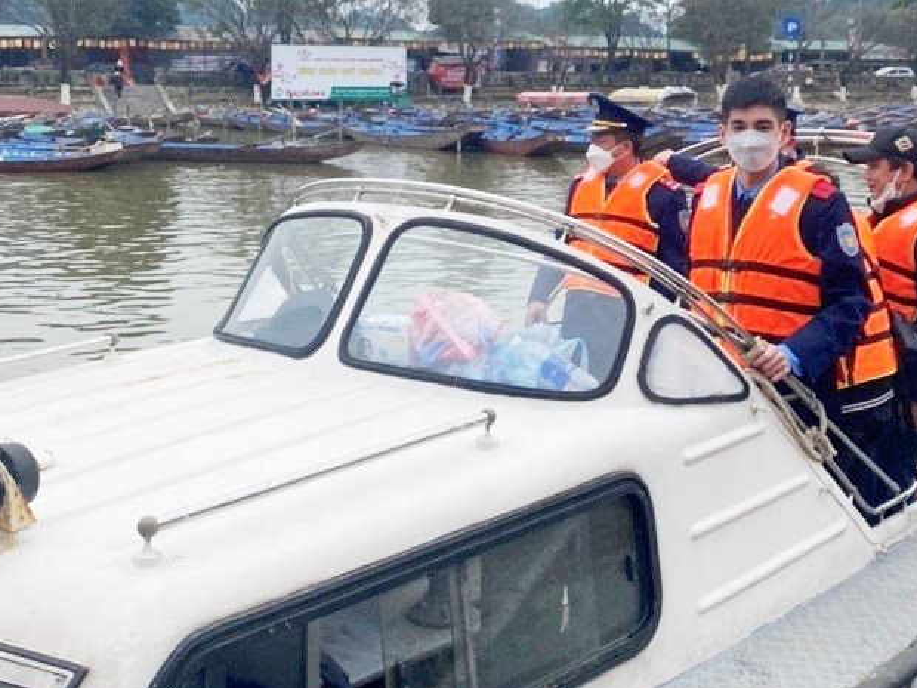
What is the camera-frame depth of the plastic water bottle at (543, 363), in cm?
395.3
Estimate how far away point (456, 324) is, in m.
4.08
